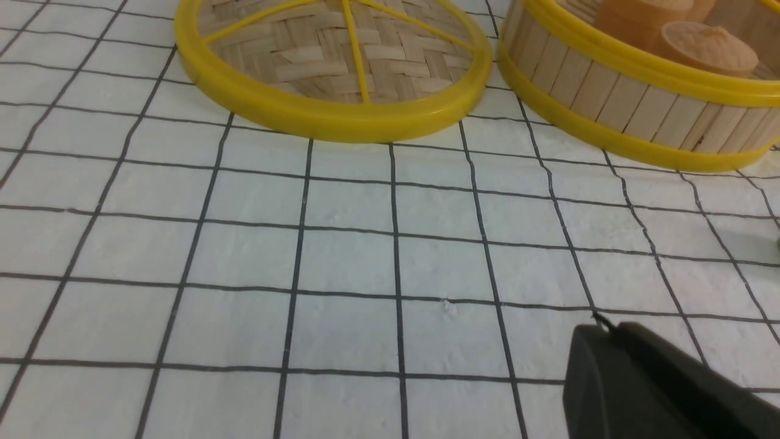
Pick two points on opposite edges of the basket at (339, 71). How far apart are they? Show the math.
Physical size ≈ 20.5 cm
Edges: (185, 71), (490, 71)
Size in pixels = 490 - 185 = 305 px
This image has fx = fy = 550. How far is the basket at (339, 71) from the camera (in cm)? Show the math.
Distance = focal length · physical size / size in pixels = 550 · 20.5 / 305 = 37.0 cm
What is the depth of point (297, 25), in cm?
35.7
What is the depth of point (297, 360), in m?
0.227
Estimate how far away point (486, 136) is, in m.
0.362
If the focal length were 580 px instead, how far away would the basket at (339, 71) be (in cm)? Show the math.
Distance = focal length · physical size / size in pixels = 580 · 20.5 / 305 = 39.0 cm
